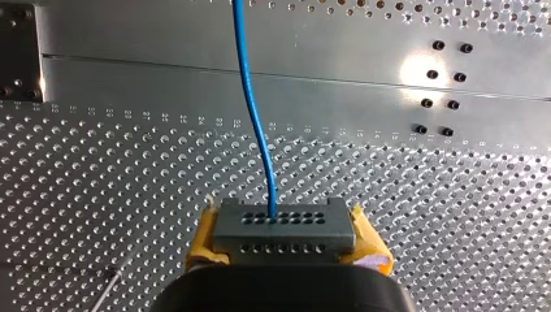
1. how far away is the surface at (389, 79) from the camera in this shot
42.4 centimetres
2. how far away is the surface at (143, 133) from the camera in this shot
44.0 centimetres
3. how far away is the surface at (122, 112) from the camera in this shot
43.2 centimetres
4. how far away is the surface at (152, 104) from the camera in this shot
43.0 centimetres
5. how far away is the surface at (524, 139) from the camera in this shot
44.6 centimetres
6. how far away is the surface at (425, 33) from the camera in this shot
41.0 centimetres
